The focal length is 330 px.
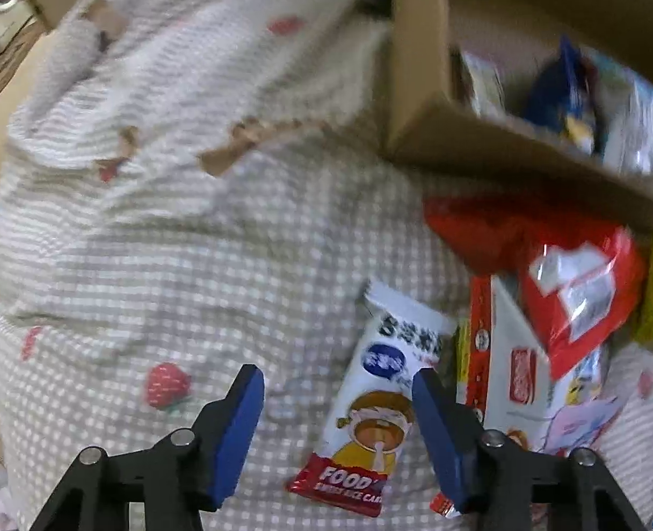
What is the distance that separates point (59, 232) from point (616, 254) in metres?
0.29

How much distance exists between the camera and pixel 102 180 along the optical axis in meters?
0.16

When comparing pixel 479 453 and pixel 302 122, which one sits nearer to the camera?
pixel 479 453

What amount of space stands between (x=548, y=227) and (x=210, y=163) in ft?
0.53

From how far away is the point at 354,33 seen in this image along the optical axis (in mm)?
195

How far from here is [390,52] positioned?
0.18 meters

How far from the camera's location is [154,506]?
0.154 ft

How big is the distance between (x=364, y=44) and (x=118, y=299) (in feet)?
0.71

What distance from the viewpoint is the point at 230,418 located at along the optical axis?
0.08m

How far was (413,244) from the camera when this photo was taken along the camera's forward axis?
0.15m

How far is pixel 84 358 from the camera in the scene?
0.13 metres

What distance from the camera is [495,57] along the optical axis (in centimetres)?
17.5

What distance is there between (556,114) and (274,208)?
16.9cm

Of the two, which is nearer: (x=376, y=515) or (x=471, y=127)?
(x=471, y=127)

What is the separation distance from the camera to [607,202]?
11.3cm

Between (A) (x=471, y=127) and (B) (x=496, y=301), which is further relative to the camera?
(B) (x=496, y=301)

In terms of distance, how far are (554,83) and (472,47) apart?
2.54 inches

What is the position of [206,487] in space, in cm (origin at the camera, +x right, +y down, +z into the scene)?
(-2.7, 4.8, 5.7)

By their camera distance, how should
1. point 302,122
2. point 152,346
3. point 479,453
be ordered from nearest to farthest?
1. point 479,453
2. point 152,346
3. point 302,122

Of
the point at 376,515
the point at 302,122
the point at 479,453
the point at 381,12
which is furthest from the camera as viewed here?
the point at 381,12

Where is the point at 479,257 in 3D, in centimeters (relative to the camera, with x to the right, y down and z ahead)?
(7.1, -0.5, 14.3)

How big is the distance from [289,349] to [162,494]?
91 millimetres

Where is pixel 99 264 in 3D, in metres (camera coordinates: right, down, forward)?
(-0.117, -0.003, 0.141)
